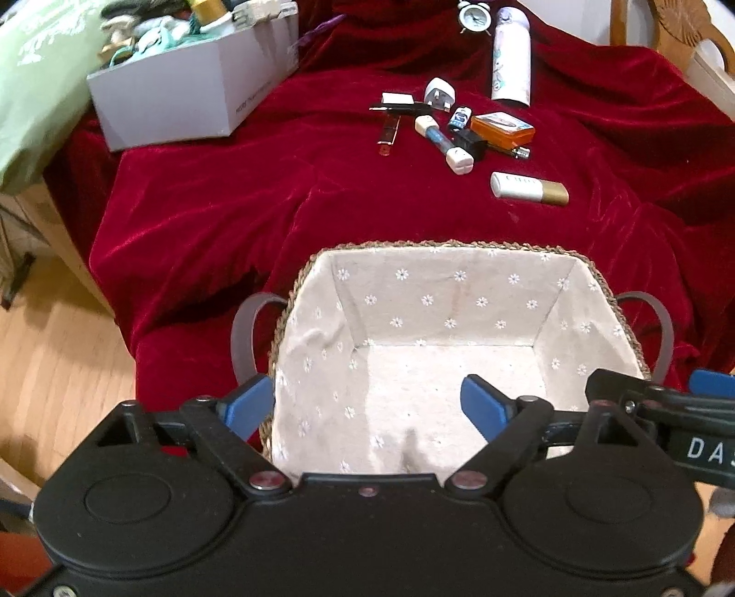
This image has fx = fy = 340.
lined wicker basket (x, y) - column 453, row 244
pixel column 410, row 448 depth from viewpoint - 24 cm
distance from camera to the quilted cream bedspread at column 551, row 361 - not in the image
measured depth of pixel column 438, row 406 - 26 cm
